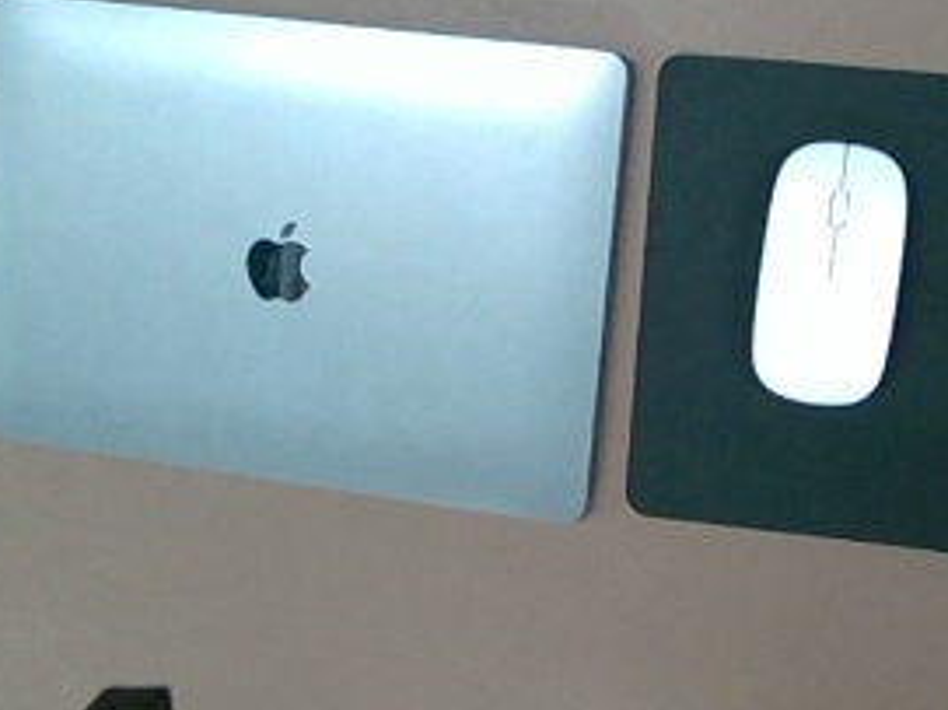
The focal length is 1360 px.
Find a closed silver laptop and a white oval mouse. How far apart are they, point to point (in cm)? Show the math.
Closed silver laptop: at (281, 260), depth ≈ 61.3 cm
White oval mouse: at (823, 274), depth ≈ 58.1 cm
Offset in the image plane ≈ 24.1 cm
Depth offset = 61.3 − 58.1 = 3.2 cm
Total distance = √(offset in the image plane² + depth offset²) = √(24.1² + 3.2²) = 24.3 cm
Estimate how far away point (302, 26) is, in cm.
59.9
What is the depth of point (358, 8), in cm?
60.1
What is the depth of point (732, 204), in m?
0.592
